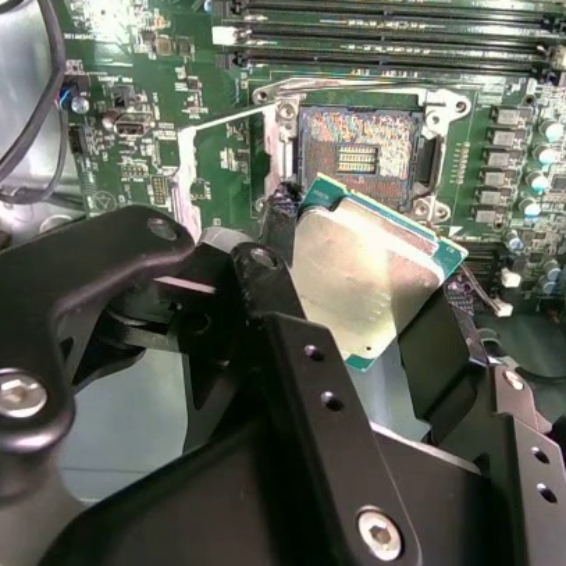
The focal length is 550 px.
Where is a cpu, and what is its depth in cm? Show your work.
Location: (369, 274)
Endpoints: (294, 242), (417, 313)
Apparent size = sqrt((417 - 294)^2 + (313 - 242)^2) = 142 px
True size: about 3.8 cm
Depth = focal length * true size / apparent size = 550 * 3.8 / 142 = 14.7 cm
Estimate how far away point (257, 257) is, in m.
0.12
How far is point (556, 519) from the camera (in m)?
0.08
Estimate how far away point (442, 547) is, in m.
0.07
